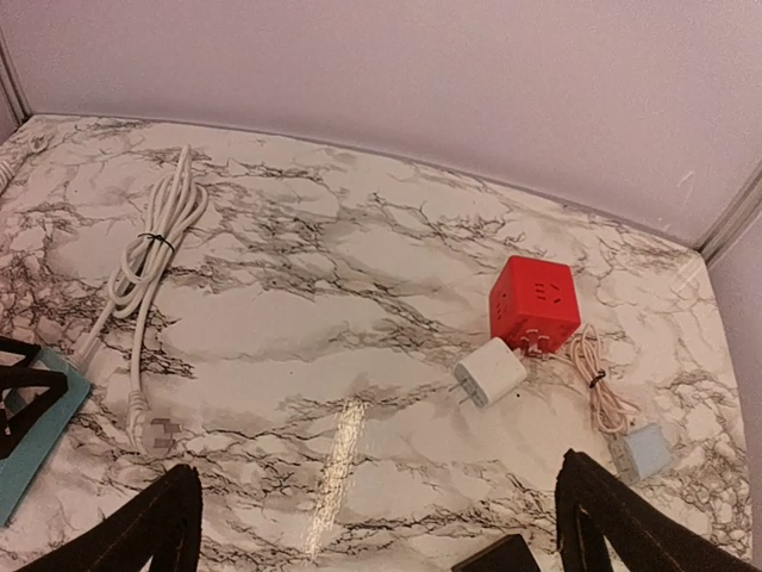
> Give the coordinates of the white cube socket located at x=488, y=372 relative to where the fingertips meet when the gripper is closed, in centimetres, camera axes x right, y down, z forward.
(8.8, 1.6, 20.5)
